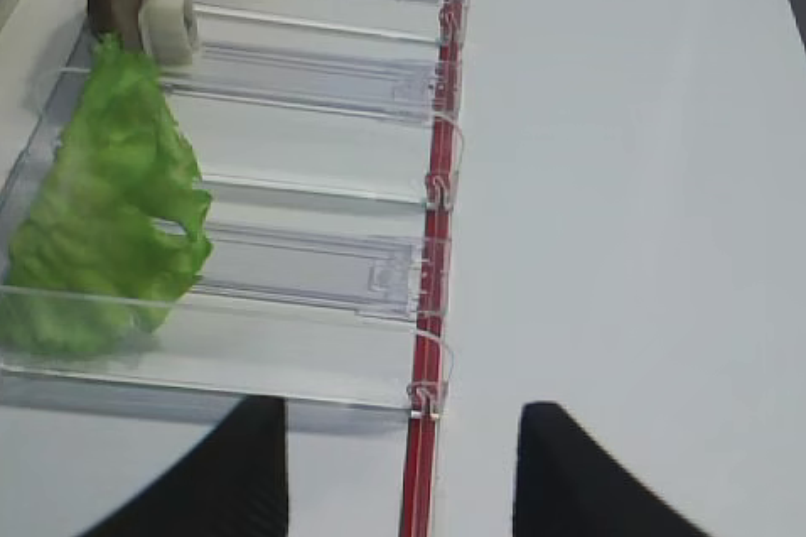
- What horizontal-and-vertical displacement aligns the gripper with the red strip in cm?
- Right 0.3 cm and down 11.6 cm.
- Looking at this frame, should the TCP go left to align with the lettuce? (Y/N)
- Y.
- I need the approach-axis distance from the fingertips to the red strip. (Unit: cm)
- 13.7 cm.
